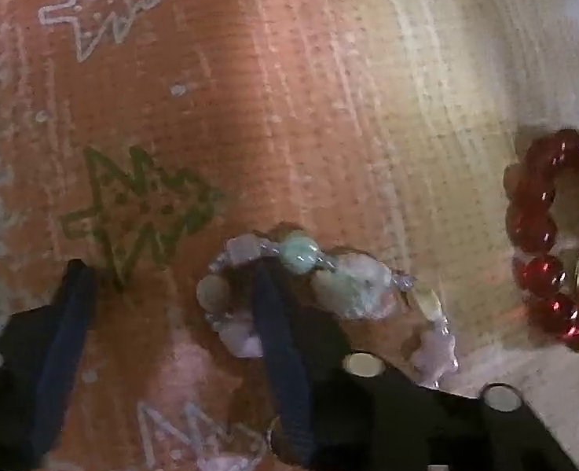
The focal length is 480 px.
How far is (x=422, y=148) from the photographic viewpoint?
13.5cm

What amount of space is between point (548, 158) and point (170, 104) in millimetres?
120

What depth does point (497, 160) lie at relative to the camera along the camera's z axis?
139 millimetres

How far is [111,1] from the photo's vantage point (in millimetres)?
125

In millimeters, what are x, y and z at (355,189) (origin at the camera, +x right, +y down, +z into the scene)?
(18, -12, 130)

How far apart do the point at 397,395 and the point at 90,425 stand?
0.239 feet

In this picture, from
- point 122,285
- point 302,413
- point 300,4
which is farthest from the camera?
point 300,4

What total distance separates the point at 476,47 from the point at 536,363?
10.0cm

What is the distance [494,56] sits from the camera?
0.471ft

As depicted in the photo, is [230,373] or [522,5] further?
[522,5]

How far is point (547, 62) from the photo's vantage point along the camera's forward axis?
0.483 ft

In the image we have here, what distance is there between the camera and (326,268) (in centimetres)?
12.4

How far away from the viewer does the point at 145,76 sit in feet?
0.40

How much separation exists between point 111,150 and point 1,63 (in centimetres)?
4.6

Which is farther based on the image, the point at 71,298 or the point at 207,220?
the point at 207,220

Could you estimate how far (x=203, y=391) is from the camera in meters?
0.11

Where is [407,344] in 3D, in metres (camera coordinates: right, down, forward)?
(0.033, 0.030, 0.127)

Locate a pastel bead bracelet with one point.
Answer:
(351, 291)
